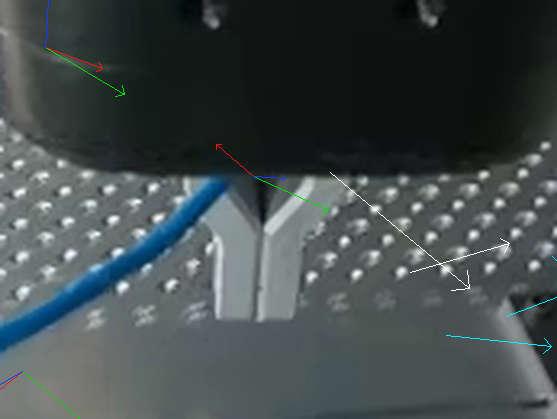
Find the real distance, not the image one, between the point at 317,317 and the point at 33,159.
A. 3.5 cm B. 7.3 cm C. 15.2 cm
C
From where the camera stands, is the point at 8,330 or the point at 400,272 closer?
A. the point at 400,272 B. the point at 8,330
B
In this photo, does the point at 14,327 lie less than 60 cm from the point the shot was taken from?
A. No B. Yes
B
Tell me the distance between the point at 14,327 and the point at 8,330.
0.3 cm
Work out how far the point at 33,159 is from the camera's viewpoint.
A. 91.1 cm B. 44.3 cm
B
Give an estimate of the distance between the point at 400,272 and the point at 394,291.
1.2 cm
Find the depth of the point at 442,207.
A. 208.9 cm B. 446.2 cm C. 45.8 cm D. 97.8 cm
C
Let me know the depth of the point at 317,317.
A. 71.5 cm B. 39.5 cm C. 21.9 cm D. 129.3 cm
B
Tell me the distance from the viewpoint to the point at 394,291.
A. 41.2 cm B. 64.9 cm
A
